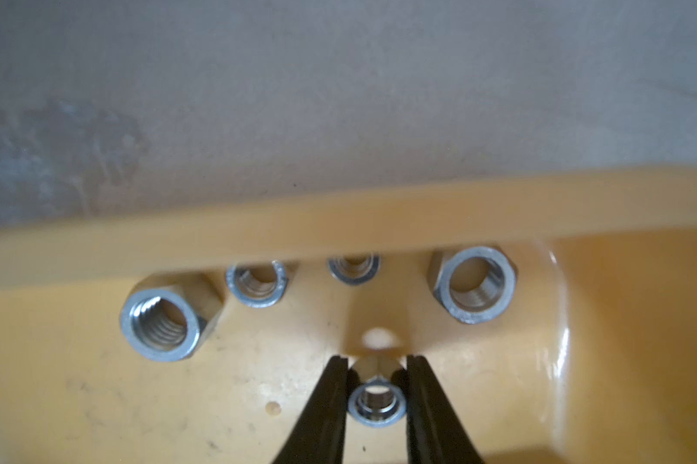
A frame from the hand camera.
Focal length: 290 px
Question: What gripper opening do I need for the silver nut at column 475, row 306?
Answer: 2.6 centimeters

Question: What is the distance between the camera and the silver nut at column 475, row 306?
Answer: 9.3 centimeters

